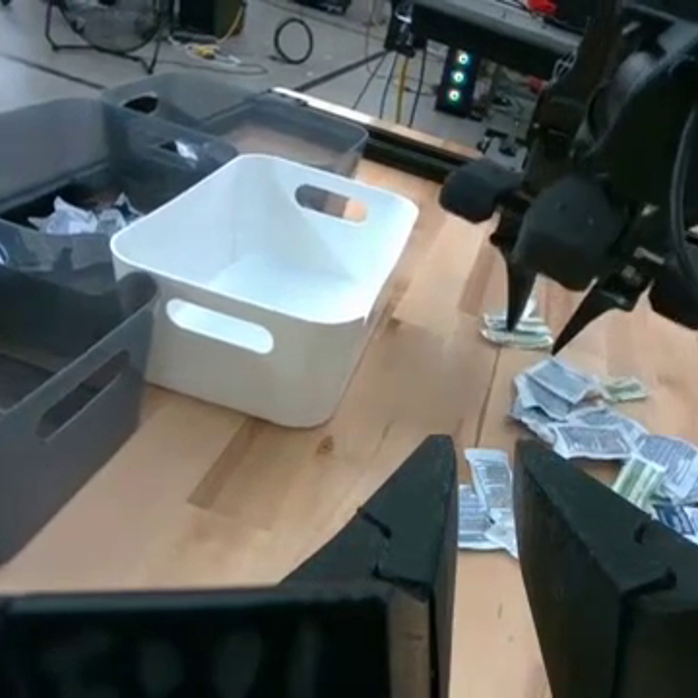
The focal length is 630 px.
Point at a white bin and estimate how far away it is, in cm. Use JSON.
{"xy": [270, 270], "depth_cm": 50.2}
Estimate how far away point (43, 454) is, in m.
0.260
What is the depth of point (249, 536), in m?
0.307
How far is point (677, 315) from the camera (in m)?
0.387
